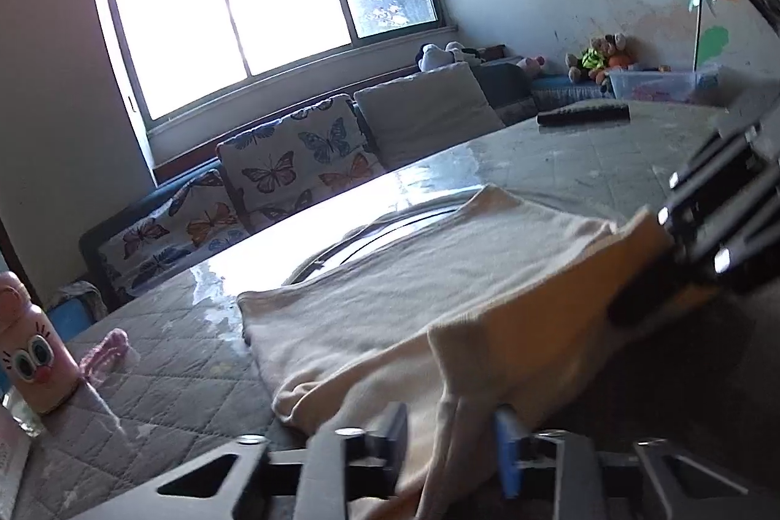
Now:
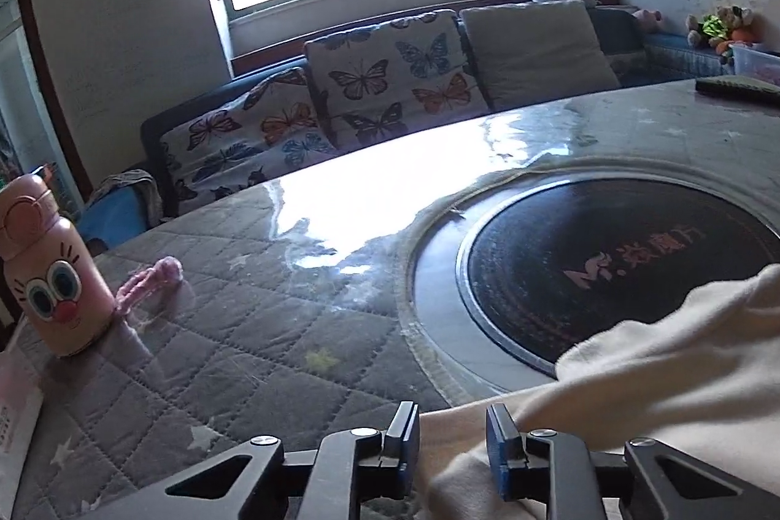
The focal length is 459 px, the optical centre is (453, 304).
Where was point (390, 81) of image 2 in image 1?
[297, 171]
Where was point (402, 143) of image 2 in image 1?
[289, 222]
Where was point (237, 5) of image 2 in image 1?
[153, 115]
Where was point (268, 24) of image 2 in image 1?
[183, 130]
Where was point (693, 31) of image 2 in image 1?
[572, 68]
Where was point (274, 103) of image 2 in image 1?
[196, 206]
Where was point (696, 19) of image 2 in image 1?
[574, 56]
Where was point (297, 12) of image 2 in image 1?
[209, 115]
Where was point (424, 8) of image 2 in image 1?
[321, 95]
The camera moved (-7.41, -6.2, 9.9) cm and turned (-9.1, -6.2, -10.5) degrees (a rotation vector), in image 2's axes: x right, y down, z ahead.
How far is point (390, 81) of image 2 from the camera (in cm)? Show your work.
Match in image 1: (297, 171)
Lens distortion: too large to triangulate
Depth by eye ≈ 154.3 cm
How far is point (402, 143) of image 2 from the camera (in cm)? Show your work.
Match in image 1: (289, 222)
Lens distortion: too large to triangulate
Depth by eye ≈ 51.0 cm
